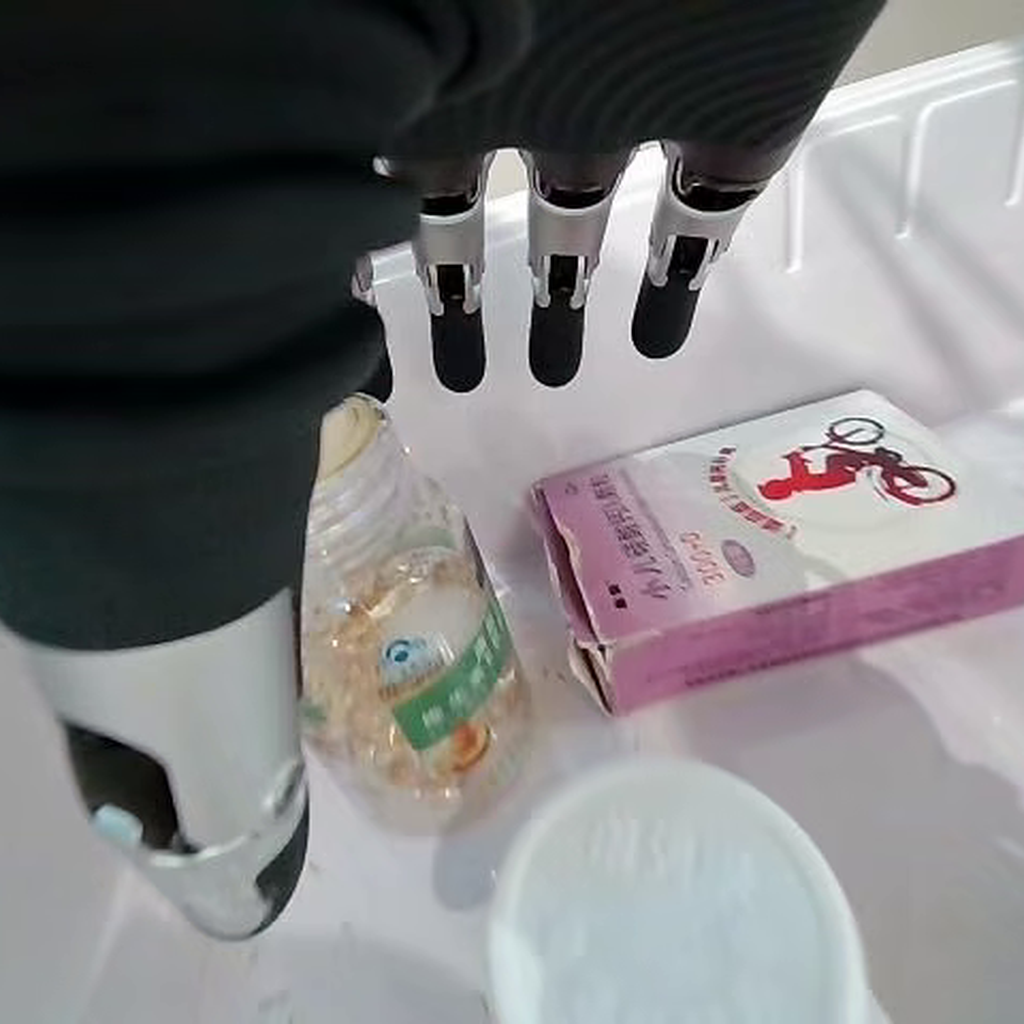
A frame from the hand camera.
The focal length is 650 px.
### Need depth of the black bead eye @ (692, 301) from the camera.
This photo doesn't show any black bead eye.

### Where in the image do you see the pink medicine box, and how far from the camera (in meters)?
(786, 547), 0.165 meters

